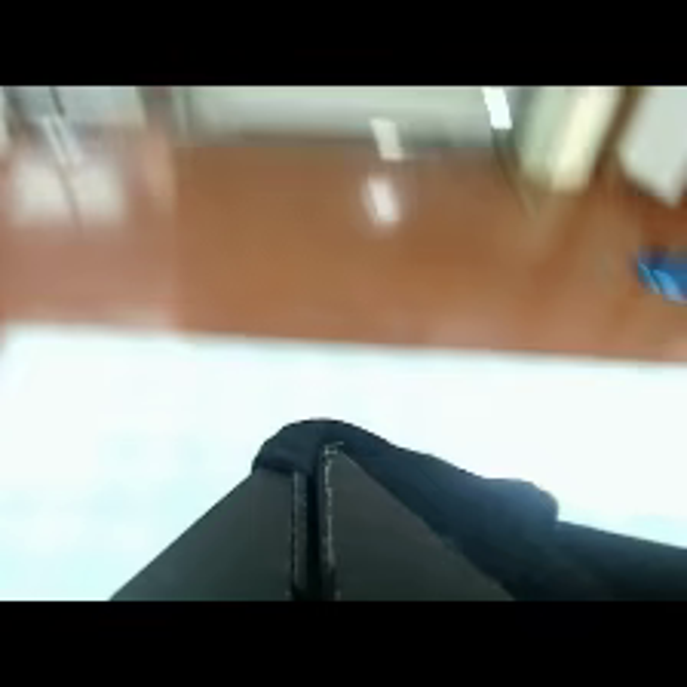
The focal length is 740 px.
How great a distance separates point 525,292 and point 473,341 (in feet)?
0.435

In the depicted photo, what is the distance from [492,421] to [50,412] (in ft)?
1.520

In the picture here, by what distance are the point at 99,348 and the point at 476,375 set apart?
427mm

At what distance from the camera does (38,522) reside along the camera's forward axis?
0.654 meters

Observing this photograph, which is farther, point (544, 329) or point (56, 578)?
point (544, 329)

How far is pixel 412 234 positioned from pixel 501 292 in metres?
0.158

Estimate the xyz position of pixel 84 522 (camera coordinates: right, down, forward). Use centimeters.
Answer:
(-21.1, 15.0, 66.0)

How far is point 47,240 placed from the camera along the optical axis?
944 millimetres

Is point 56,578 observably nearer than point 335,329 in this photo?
Yes

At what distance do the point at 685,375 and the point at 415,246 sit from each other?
0.377 m

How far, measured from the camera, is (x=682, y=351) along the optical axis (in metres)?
0.914

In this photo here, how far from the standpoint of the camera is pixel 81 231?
96.5 centimetres

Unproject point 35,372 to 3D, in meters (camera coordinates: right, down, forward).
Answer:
(-0.303, 0.018, 0.783)

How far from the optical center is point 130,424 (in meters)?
0.745

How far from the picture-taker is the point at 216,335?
0.852m

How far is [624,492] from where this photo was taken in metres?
0.748

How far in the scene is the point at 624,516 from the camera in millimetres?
727

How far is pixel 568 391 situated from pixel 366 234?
0.353 m

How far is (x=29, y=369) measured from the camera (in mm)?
786

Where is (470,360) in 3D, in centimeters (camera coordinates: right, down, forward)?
(17.7, 0.6, 86.6)
